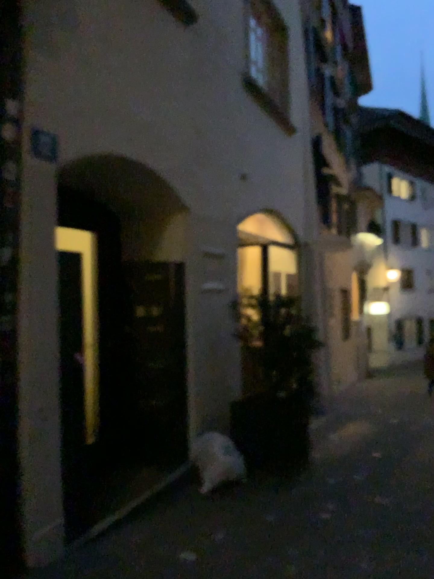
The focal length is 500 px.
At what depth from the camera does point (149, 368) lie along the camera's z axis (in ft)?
13.5

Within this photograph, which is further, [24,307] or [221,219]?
[221,219]

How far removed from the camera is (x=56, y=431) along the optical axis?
2639mm

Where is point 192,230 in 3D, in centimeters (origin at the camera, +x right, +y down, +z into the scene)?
(-20, -45, 424)

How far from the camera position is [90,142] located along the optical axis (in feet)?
9.69

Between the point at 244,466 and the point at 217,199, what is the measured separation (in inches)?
92.1

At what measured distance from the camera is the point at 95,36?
118 inches

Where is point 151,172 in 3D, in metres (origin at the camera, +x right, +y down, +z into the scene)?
(-0.47, -0.82, 3.64)

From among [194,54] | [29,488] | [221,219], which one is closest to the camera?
[29,488]

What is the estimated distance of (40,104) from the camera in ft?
8.52

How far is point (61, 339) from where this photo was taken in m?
2.70

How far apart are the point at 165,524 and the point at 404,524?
156 cm

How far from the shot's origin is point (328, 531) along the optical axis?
3080 millimetres

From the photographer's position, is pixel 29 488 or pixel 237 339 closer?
pixel 29 488

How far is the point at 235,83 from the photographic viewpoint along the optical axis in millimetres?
4961

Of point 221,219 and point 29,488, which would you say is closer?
point 29,488

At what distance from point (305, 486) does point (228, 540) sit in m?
1.17

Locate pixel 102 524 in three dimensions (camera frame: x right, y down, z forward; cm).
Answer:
(-70, 147, 302)

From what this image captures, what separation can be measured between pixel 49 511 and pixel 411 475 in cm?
308

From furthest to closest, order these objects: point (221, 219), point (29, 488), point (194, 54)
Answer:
1. point (221, 219)
2. point (194, 54)
3. point (29, 488)

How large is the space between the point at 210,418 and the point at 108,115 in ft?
8.74

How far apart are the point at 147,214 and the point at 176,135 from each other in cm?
74

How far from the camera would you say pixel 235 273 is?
472 cm
